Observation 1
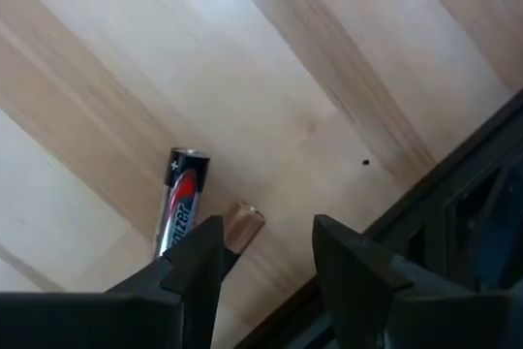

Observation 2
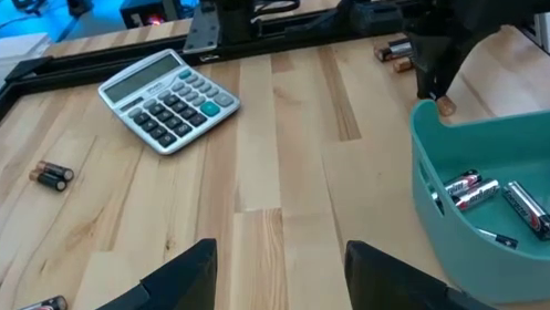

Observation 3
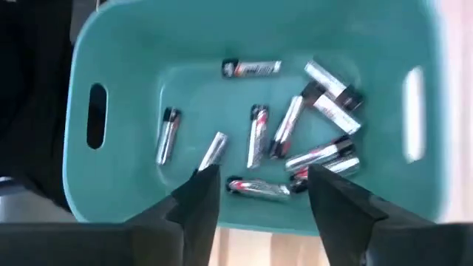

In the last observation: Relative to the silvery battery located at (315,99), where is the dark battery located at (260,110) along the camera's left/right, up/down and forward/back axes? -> 41 millimeters to the left, 7 millimeters down, 11 millimeters forward
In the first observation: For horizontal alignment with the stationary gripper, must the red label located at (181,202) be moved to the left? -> nope
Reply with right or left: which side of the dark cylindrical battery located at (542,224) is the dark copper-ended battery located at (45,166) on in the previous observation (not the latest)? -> left
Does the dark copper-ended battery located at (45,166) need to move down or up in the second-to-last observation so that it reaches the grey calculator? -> up
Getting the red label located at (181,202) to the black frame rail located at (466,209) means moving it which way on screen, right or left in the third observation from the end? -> right
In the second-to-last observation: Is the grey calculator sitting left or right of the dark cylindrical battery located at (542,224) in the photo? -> left
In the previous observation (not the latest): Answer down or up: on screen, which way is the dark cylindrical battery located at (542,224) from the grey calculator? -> down
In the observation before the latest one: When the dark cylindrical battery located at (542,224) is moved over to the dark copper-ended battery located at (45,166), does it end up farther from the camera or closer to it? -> farther
